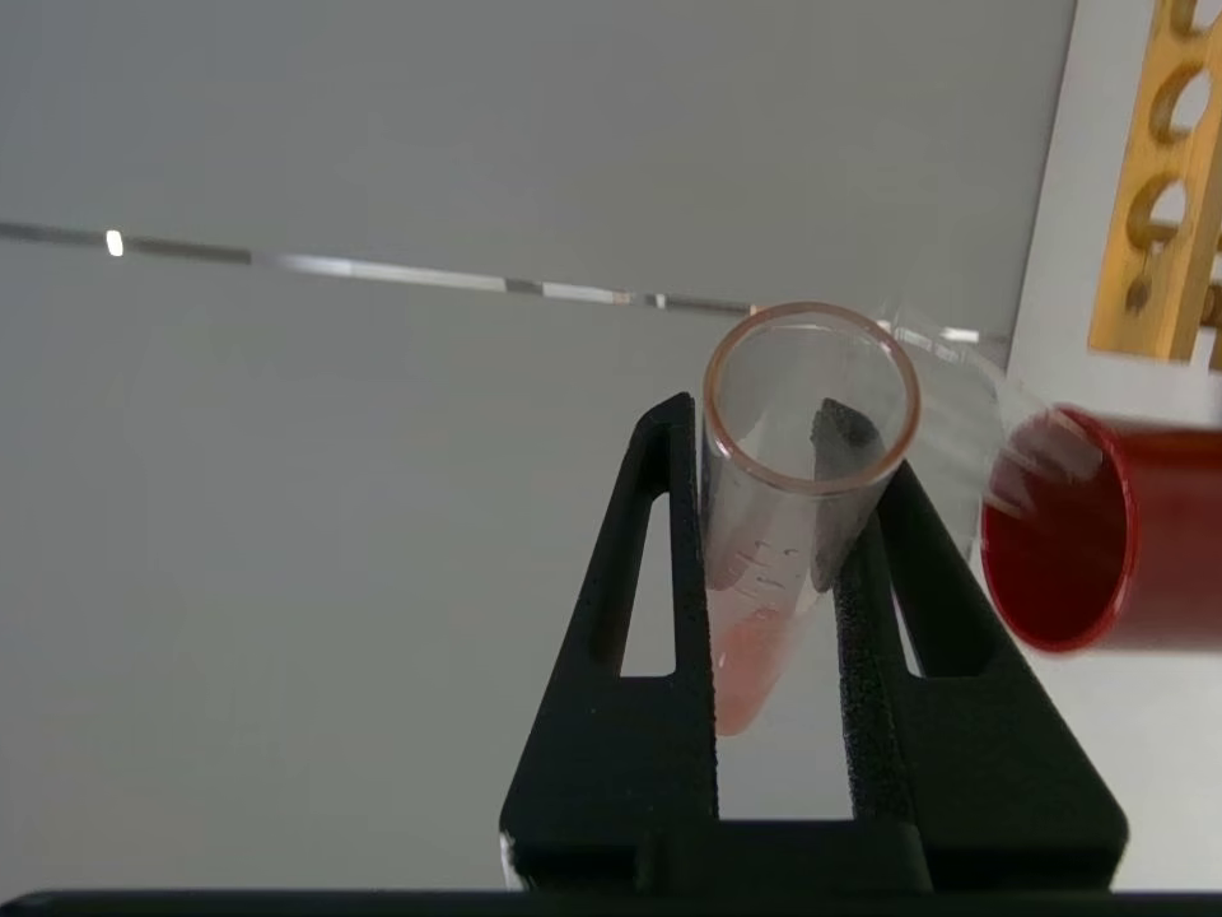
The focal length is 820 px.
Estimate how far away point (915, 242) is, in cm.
44.8
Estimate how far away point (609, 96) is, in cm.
39.8
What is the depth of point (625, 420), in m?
0.438
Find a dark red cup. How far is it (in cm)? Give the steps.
Pixel: (1178, 549)
Edges: (1172, 427), (1172, 648)
Span in the image = 648 - 427 = 221 px
Real span ≈ 7.0 cm
Depth = focal length × real span / span in the image = 820 × 7.0 / 221 = 26.0 cm
